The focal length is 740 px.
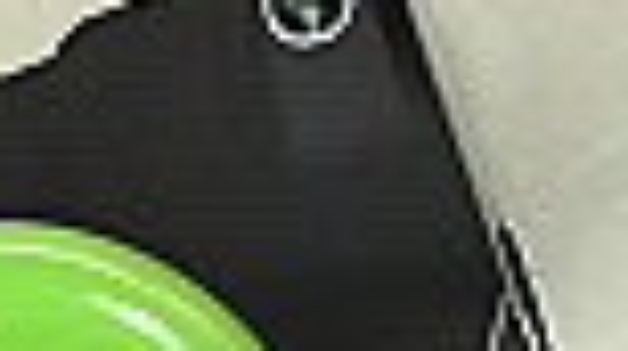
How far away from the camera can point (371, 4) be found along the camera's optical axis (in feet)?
1.45

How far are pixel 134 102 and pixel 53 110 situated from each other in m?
0.10

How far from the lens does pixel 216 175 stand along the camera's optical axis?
43.7 centimetres

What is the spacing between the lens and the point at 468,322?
387 millimetres

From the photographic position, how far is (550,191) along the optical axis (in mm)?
685

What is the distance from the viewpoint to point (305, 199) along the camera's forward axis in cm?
42.3

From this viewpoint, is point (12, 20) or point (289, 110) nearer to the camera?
point (289, 110)

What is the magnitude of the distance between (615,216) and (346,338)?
1.223ft

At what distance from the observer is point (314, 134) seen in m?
0.43

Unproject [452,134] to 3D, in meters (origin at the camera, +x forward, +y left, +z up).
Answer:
(0.421, -0.074, 0.021)

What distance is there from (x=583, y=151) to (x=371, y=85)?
323mm

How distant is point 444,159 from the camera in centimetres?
41.5

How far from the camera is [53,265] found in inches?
6.01

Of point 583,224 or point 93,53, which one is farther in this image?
point 583,224

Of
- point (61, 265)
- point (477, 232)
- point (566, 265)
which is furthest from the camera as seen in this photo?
point (566, 265)

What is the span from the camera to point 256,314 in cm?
41.1

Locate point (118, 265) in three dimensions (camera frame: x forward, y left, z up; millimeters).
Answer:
(156, 43, -20)

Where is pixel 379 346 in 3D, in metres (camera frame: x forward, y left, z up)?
(0.392, -0.034, -0.091)

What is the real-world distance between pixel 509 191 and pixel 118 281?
1.902ft

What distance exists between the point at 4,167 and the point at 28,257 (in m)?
0.41

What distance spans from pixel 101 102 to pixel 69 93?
0.03 metres

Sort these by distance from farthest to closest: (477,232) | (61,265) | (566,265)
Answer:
(566,265) > (477,232) > (61,265)
